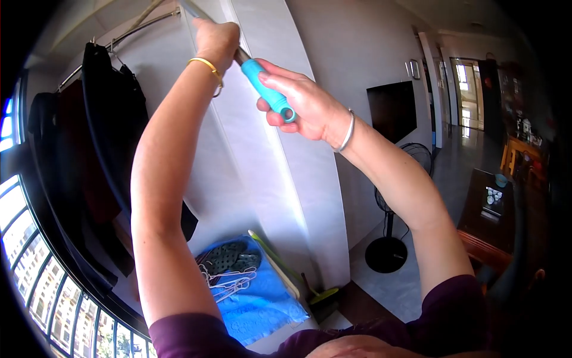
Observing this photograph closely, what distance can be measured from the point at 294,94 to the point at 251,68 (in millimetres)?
80

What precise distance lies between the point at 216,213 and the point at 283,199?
369 millimetres

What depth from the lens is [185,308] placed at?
14.2 cm

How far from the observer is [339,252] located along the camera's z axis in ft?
3.568

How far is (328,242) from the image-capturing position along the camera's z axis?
1.015 m

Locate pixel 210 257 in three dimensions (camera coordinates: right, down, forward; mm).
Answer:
(-333, 360, 809)

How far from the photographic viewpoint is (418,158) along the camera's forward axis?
86.6 centimetres

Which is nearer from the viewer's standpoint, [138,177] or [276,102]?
[138,177]

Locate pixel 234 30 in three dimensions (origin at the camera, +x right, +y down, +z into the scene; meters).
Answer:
(-0.060, -0.206, 0.179)

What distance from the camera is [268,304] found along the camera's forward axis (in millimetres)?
581

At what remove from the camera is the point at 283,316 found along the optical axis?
549 millimetres

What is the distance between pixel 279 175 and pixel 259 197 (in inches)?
5.45

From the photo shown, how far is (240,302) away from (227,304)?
5.9 cm

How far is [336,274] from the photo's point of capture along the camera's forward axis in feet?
3.757

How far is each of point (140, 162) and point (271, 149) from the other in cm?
66.4

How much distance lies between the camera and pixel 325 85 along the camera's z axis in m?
0.985

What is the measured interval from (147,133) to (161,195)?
0.072m

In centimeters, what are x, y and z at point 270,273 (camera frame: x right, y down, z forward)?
(-3.8, 37.4, 70.9)

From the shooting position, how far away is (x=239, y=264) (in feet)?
2.557
